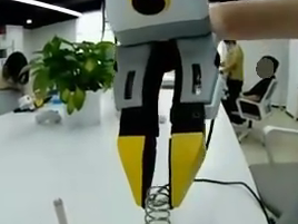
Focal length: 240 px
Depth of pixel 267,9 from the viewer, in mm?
261 mm or so.
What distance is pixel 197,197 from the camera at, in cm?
35.5 cm.
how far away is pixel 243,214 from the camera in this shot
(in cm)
About 30.0 cm.
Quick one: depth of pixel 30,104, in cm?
The camera is 118.9 cm from pixel 30,104.
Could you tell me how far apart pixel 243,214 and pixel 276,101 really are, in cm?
Around 517.2 cm.
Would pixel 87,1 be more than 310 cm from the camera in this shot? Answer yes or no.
yes
